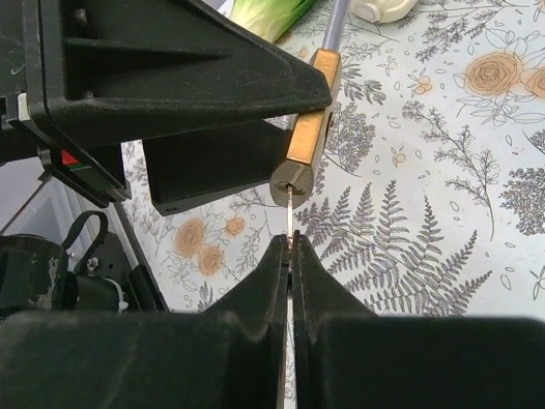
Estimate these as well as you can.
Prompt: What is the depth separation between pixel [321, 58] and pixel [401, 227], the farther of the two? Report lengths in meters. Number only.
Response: 0.150

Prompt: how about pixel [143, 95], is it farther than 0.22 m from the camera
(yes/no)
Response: No.

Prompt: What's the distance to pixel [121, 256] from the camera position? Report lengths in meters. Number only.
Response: 0.452

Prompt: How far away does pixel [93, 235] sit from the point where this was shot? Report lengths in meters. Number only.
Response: 0.490

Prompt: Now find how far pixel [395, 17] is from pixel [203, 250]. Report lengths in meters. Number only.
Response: 0.274

